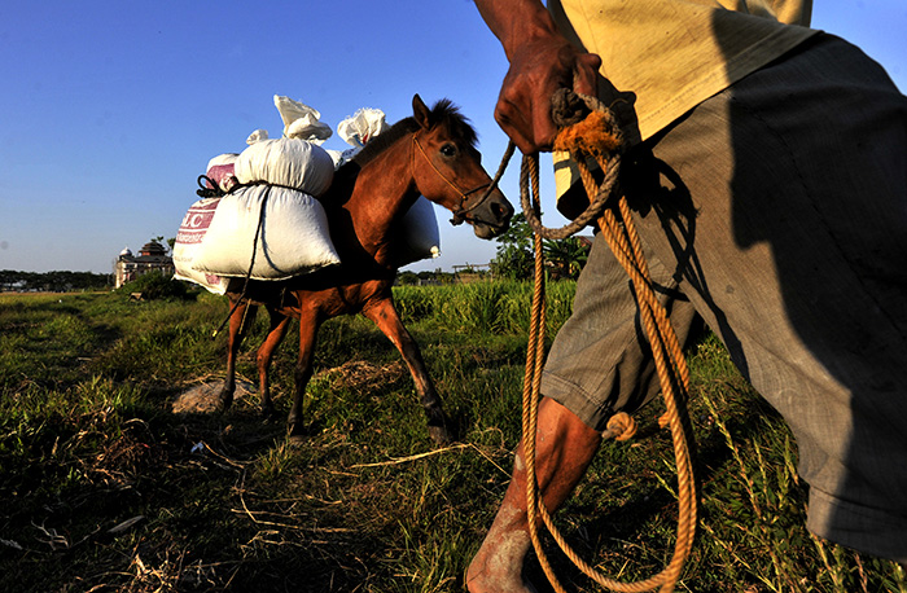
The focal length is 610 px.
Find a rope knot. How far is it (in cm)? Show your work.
Position in the image: (590, 137)
Endpoints: (555, 140), (621, 135)
Apparent size = √((621 - 555)² + (140 - 135)²) = 66 px
Actual size ≈ 9.4 cm
Distance = focal length × actual size / apparent size = 610 × 9.4 / 66 = 86.9 cm
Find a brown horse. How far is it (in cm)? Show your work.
Position in the image: (372, 250)
Endpoints: (263, 411), (465, 121)
Apparent size = √((465 - 263)² + (411 - 121)²) = 353 px
Actual size ≈ 133.1 cm
Distance = focal length × actual size / apparent size = 610 × 133.1 / 353 = 230.0 cm
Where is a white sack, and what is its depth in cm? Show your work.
Position in the image: (275, 238)
Endpoints: (202, 241), (327, 229)
Apparent size = √((327 - 202)² + (241 - 229)²) = 126 px
Actual size ≈ 45.1 cm
Distance = focal length × actual size / apparent size = 610 × 45.1 / 126 = 218.3 cm
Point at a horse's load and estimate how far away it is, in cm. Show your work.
Position in the image: (283, 205)
Endpoints: (174, 246), (423, 197)
Apparent size = √((423 - 174)² + (246 - 197)²) = 254 px
Actual size ≈ 94.7 cm
Distance = focal length × actual size / apparent size = 610 × 94.7 / 254 = 227.4 cm
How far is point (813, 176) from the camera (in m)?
0.814
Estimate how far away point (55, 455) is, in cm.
162.3
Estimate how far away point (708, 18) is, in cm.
87.1
